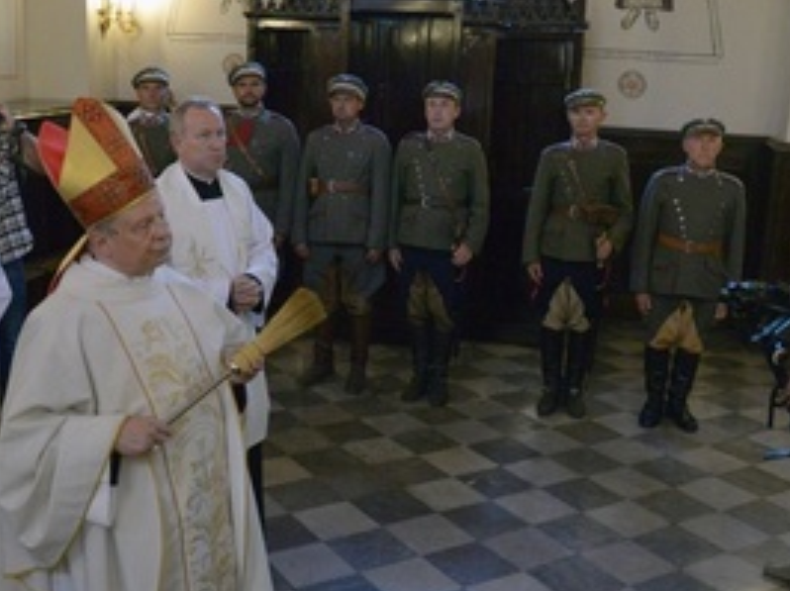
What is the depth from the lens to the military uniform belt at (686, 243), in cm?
525.0
